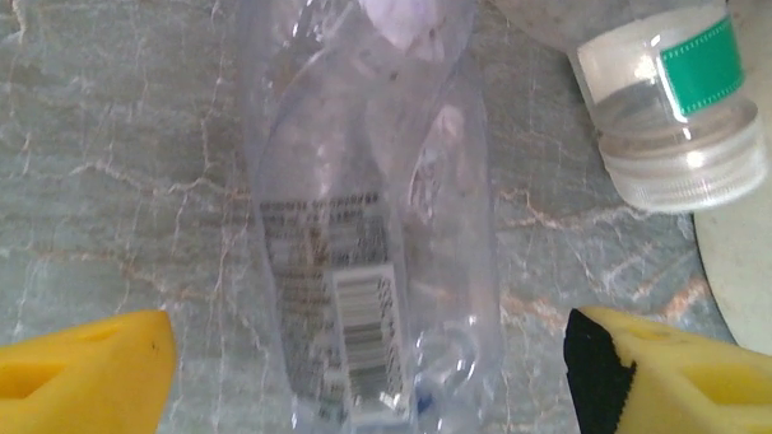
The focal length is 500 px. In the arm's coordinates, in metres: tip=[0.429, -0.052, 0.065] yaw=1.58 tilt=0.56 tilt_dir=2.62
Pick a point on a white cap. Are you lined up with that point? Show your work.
White cap: at (684, 154)
Going straight down, the gripper lands at: (364, 335)
Offset right in the image ~ 0.094 m
Offset up in the image ~ 0.033 m
Image right, in the arm's axes = (cos(yaw), sin(yaw)) = (cos(1.58), sin(1.58)) = (-0.009, 1.000)
Image up, in the arm's axes = (-sin(yaw), cos(yaw)) = (-1.000, -0.009)
Move = offset right * image right + offset up * image up = 0.094 * (-0.009, 1.000) + 0.033 * (-1.000, -0.009) = (-0.034, 0.094) m
Target = tip + move = (0.429, -0.052) + (-0.034, 0.094) = (0.395, 0.042) m
Length of the move = sqrt((-0.034)**2 + 0.094**2) = 0.100 m
Lined up (within 0.02 m)? 0.100 >= 0.02, so no
